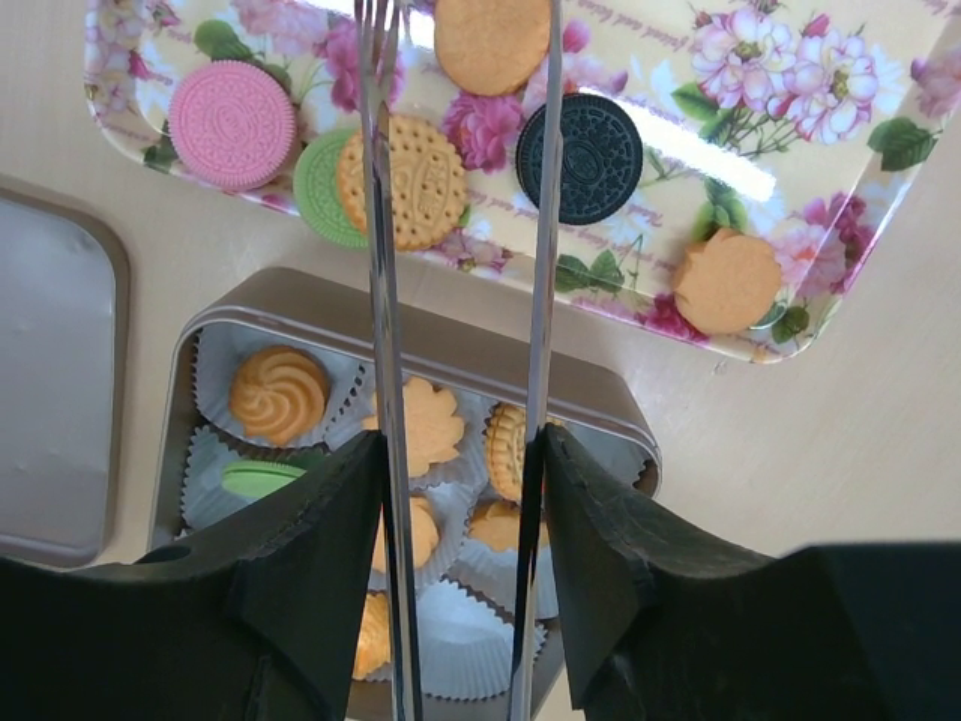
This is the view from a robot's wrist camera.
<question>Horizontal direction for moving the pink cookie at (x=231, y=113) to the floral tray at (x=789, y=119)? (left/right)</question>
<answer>Right</answer>
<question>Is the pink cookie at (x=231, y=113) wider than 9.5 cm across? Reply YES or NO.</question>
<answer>NO</answer>
